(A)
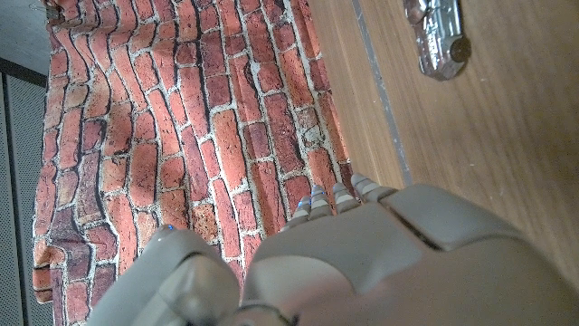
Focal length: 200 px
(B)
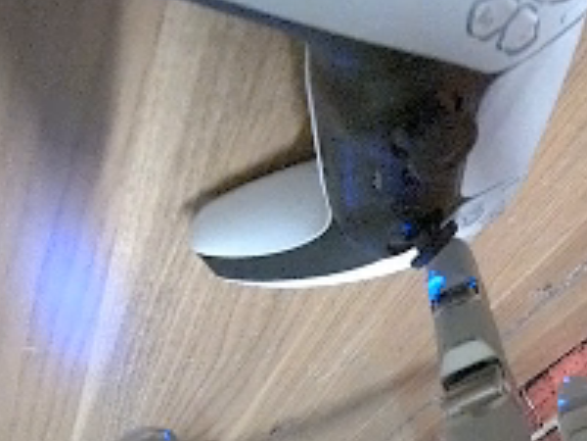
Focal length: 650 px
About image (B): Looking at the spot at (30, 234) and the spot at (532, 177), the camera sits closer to the spot at (30, 234).
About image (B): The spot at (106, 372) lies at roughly 33.5 cm from the camera.
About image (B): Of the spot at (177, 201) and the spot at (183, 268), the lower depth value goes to the spot at (177, 201).
